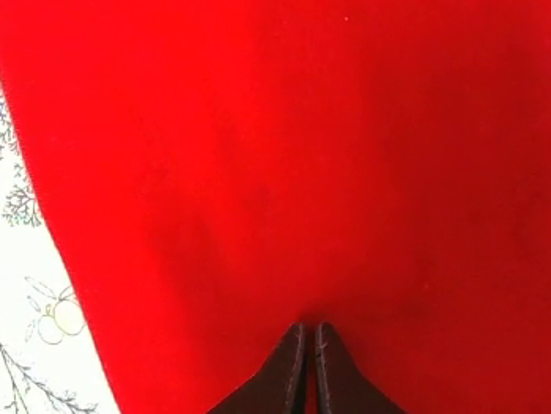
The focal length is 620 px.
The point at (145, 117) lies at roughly 14.7 cm from the camera.
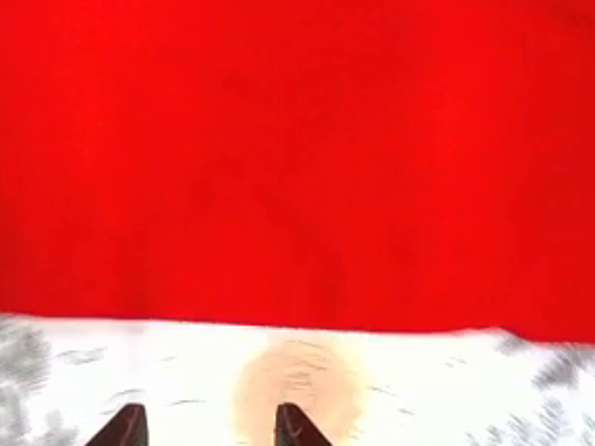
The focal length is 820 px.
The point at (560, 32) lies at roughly 26.5 cm from the camera.
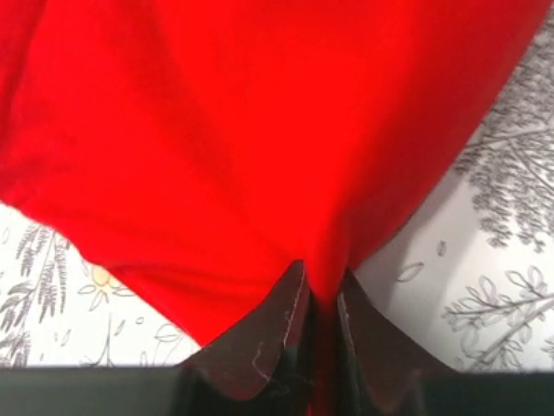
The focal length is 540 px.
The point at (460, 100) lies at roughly 13.3 cm from the camera.
